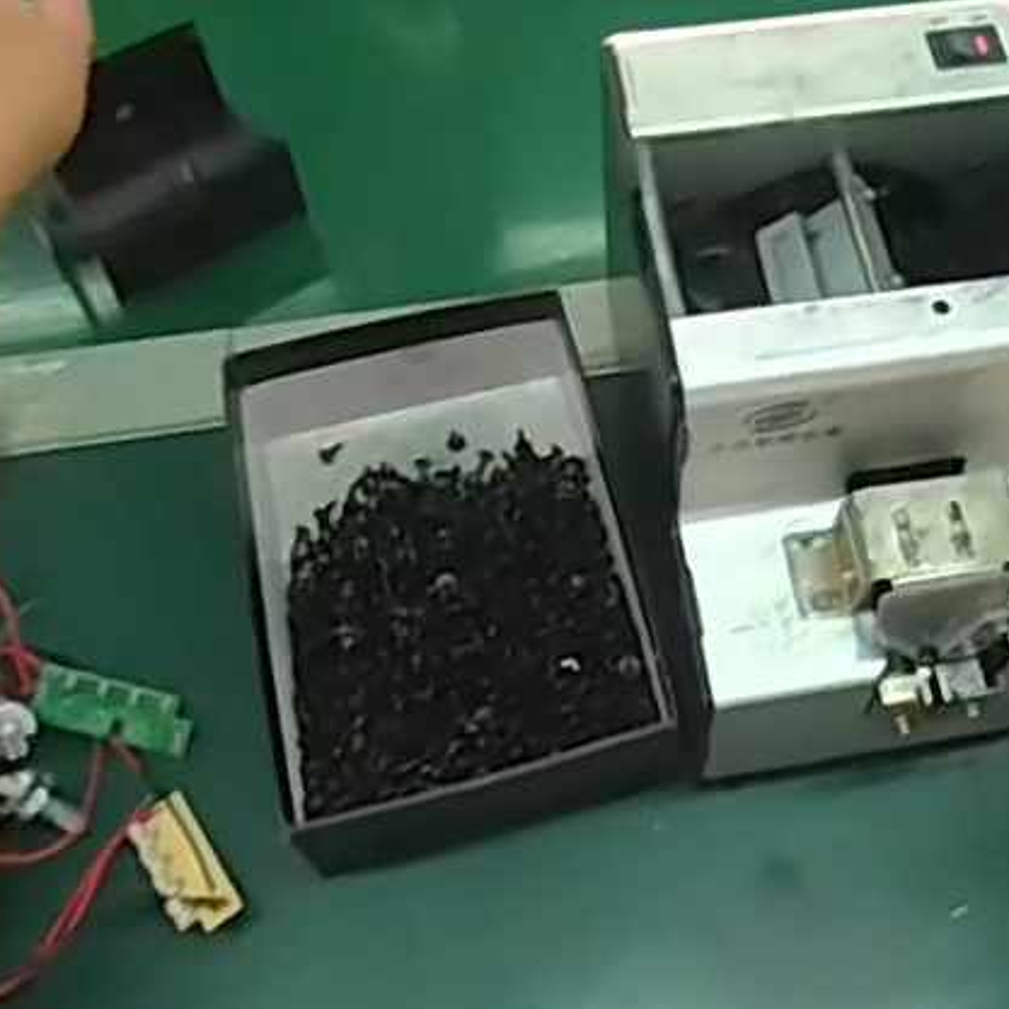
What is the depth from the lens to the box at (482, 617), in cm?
43.3
